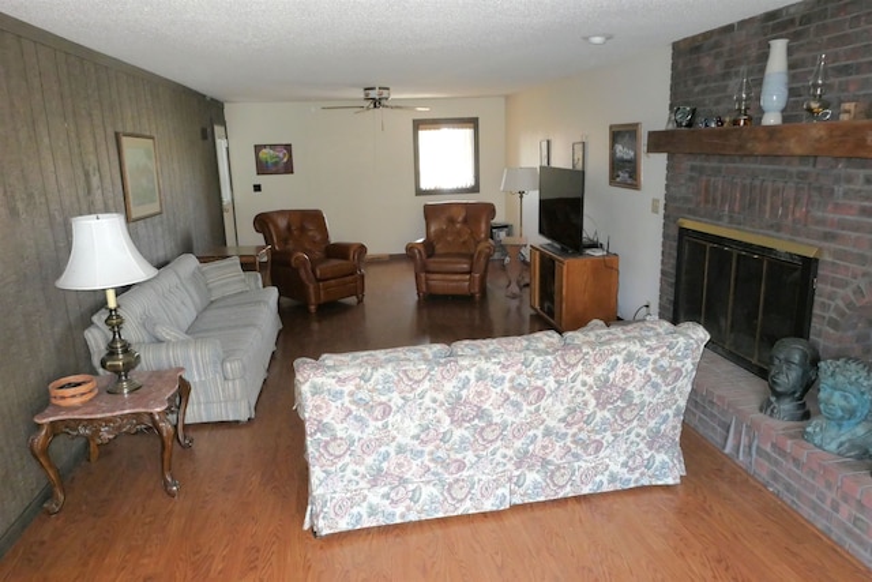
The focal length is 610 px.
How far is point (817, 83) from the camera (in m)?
2.92
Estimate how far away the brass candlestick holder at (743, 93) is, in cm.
348.4
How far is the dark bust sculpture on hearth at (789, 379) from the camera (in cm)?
283.9
